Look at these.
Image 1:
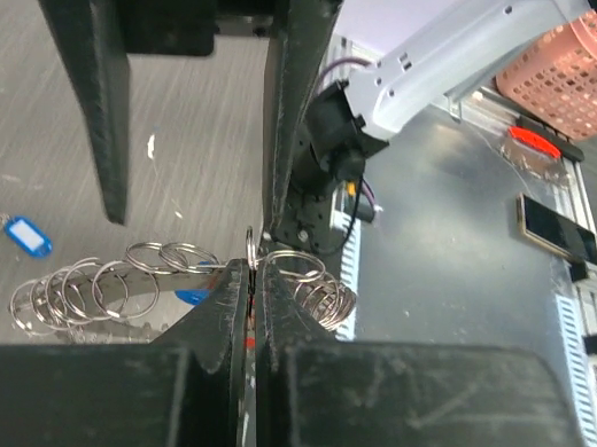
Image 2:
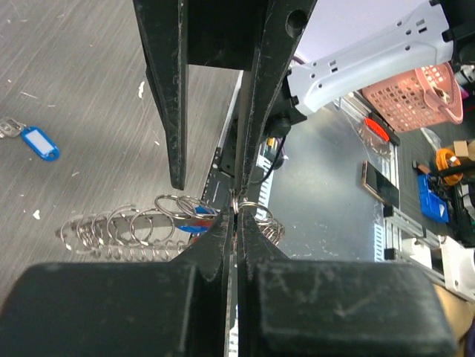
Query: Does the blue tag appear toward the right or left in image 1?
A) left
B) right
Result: A) left
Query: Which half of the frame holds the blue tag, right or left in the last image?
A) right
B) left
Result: B) left
